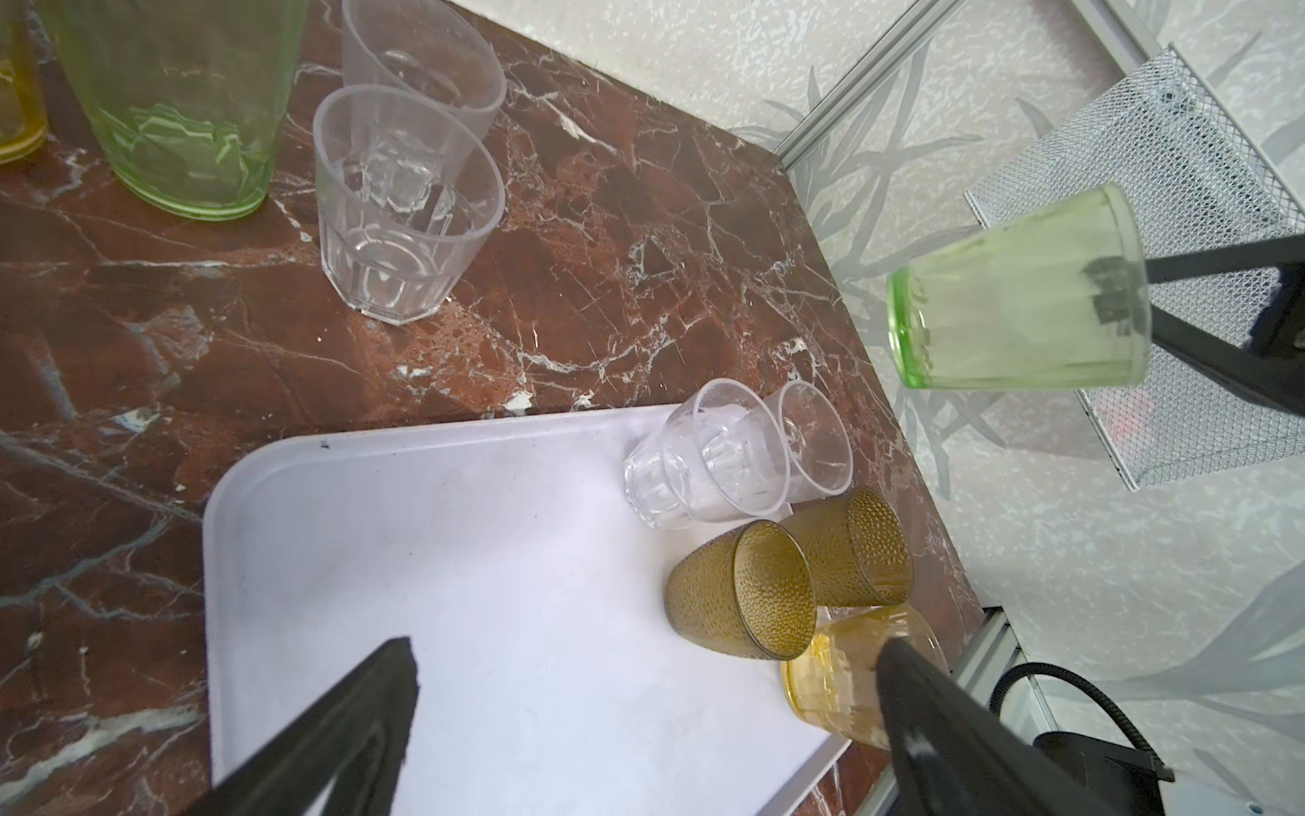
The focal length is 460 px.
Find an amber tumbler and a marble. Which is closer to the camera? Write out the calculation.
Amber tumbler: at (741, 599), depth ≈ 25.1 cm
Marble: at (183, 344), depth ≈ 21.4 cm
Comparison: 21.4 < 25.1
Closer: marble
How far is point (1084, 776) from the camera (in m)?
0.319
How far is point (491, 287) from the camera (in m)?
0.328
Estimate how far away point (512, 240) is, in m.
0.356
